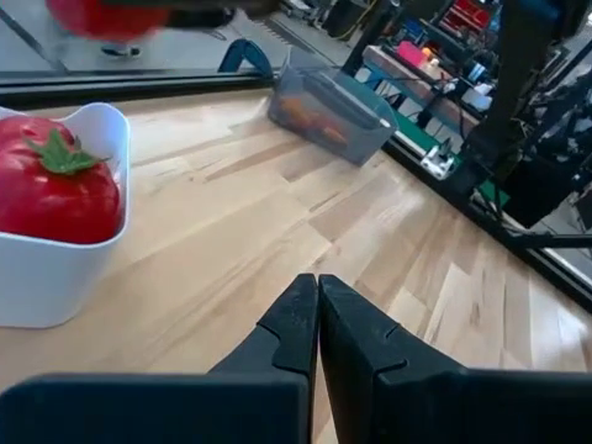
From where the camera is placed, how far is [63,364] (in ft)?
0.713

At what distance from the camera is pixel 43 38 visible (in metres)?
2.092

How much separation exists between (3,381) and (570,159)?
1910 mm

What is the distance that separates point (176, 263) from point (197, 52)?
3.170 m

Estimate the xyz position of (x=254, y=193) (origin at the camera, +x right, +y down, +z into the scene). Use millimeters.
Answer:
(-46, -32, 438)

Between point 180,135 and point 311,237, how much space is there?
187 millimetres

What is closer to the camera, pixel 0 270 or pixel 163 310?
pixel 0 270

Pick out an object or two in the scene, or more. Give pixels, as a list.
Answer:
- dark see-through basket (329, 112)

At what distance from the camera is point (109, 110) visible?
0.268 meters

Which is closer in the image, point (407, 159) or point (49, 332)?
point (49, 332)

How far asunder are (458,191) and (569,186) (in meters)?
1.209

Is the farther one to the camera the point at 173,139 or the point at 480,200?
the point at 480,200

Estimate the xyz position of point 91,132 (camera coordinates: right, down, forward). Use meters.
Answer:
(-0.139, -0.061, 0.267)

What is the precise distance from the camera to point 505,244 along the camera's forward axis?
2.351 ft

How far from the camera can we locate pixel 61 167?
20.3 cm

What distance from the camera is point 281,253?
386 millimetres

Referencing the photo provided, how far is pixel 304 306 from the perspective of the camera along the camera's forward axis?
82 millimetres

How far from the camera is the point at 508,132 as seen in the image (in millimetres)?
611
